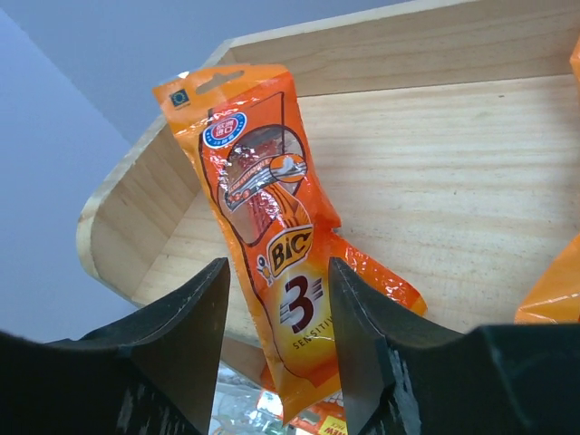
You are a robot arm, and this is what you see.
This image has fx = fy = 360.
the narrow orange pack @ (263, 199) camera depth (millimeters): 151
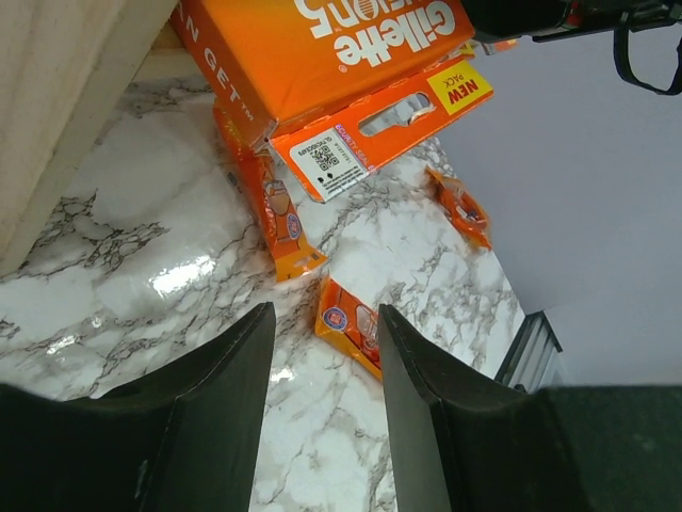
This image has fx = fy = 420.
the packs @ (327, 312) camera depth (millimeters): 406
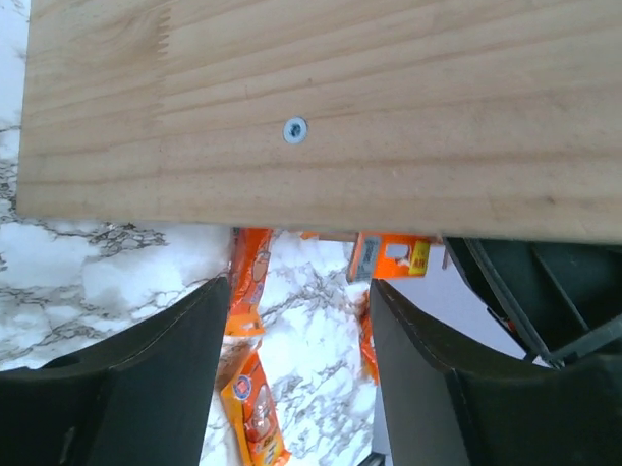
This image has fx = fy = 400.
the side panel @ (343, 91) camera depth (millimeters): 136
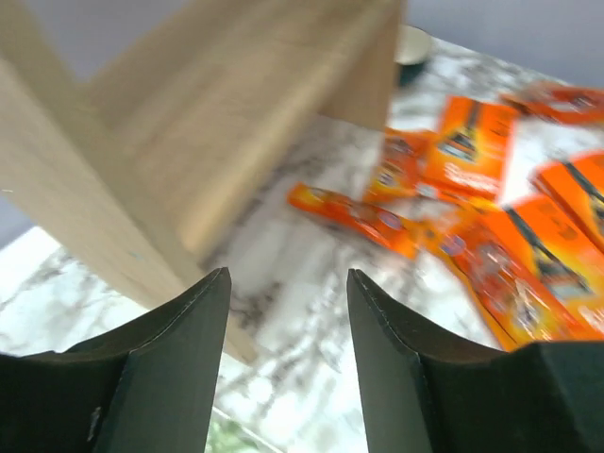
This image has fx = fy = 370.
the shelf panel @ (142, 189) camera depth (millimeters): 166
